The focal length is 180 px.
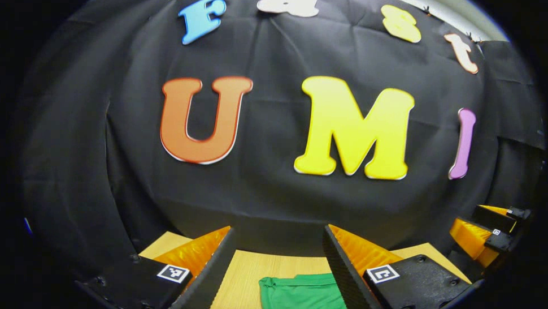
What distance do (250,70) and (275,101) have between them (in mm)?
135

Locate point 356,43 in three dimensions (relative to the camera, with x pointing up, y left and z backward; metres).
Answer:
(0.388, -0.245, -0.410)

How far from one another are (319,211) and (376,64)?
1.660ft

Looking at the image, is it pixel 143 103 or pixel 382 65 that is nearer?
pixel 382 65

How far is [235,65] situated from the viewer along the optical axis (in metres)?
0.468

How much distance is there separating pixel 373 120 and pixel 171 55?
705 mm

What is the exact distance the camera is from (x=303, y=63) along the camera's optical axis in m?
0.437

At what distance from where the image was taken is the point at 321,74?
43.0 centimetres

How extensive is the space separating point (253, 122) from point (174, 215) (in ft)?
1.411

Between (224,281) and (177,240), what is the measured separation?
0.246 metres

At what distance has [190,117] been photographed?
48.6 cm

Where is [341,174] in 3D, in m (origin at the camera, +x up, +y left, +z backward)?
(-0.057, -0.173, -0.438)

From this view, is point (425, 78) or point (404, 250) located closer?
point (425, 78)

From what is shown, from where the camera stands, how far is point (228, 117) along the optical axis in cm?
47.1

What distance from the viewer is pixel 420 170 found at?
418mm

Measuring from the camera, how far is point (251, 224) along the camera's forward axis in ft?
1.553

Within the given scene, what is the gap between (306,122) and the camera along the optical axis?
1.455 ft

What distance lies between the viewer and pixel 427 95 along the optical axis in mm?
388

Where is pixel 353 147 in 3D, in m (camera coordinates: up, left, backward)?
(0.021, -0.202, -0.426)

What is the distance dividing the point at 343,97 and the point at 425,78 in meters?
0.338
